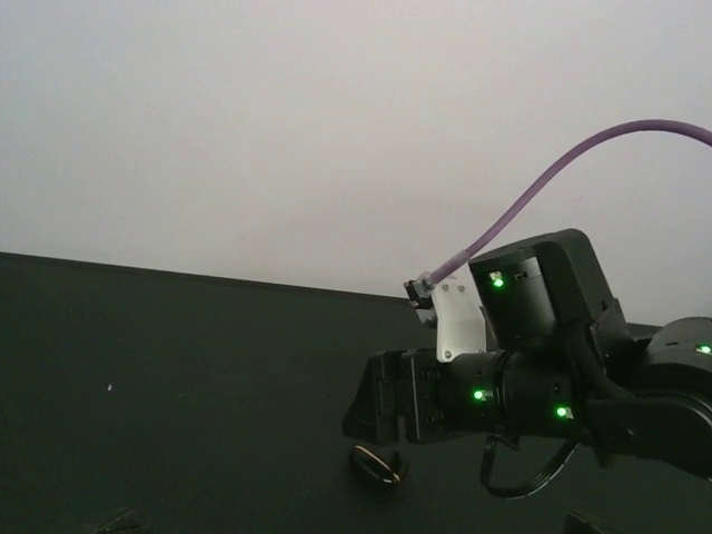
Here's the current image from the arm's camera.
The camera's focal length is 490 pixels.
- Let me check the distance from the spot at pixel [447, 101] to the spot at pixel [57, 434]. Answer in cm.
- Approximately 52.1 centimetres
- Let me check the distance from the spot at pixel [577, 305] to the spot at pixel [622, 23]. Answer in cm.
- Approximately 43.5 centimetres
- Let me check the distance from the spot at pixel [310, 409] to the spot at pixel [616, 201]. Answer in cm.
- Approximately 50.8 centimetres
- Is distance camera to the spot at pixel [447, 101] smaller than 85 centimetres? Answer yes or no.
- Yes
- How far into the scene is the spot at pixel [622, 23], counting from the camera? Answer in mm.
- Approximately 536 millimetres
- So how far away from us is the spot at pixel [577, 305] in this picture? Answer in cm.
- Approximately 26.4 centimetres
